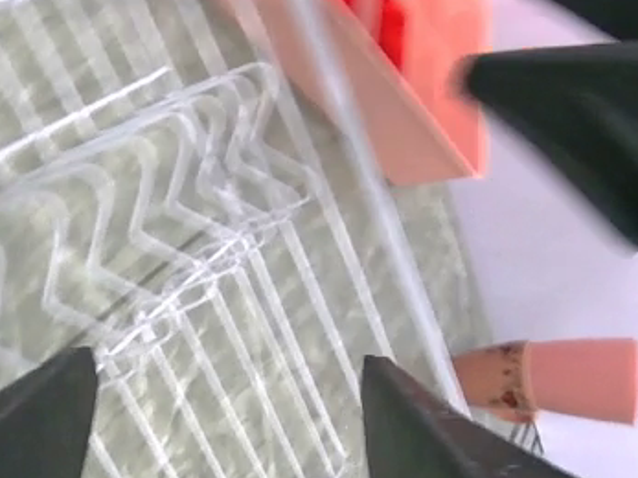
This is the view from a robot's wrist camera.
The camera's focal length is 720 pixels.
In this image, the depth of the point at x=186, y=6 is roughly 0.485 m.
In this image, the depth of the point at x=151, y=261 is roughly 0.418 m.
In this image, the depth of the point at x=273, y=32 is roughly 0.516 m.
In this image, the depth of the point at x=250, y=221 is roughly 0.507 m.
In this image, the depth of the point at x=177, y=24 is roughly 0.474 m.
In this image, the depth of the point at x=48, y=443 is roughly 0.110 m.
